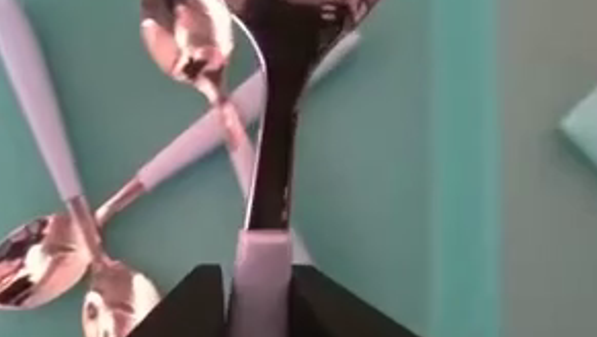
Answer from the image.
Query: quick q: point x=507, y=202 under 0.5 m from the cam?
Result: Yes.
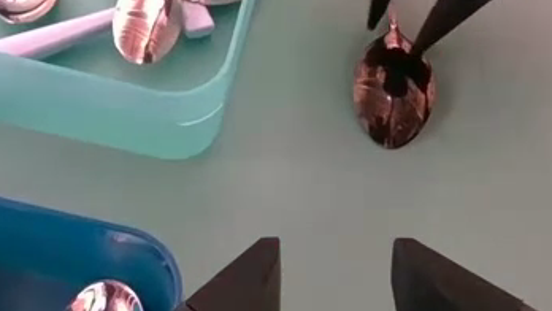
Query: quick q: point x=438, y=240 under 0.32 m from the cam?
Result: Yes.
